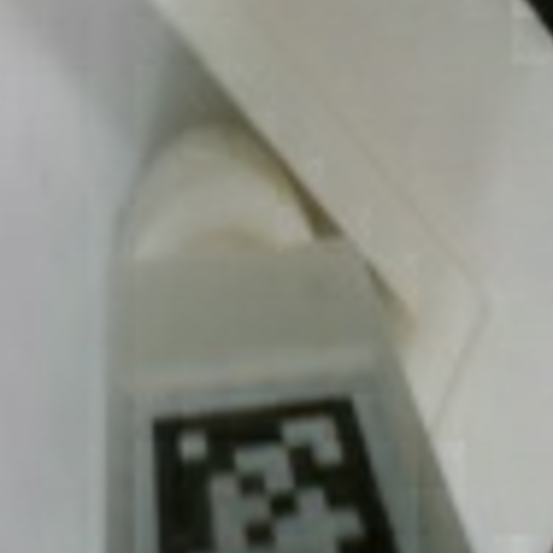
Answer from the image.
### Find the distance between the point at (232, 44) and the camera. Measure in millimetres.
Around 118 mm

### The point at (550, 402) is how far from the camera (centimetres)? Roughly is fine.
Around 13 cm

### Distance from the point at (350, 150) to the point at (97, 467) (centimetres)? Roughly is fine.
Around 6 cm

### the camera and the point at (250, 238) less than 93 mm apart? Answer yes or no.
No

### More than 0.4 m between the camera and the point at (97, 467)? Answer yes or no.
No

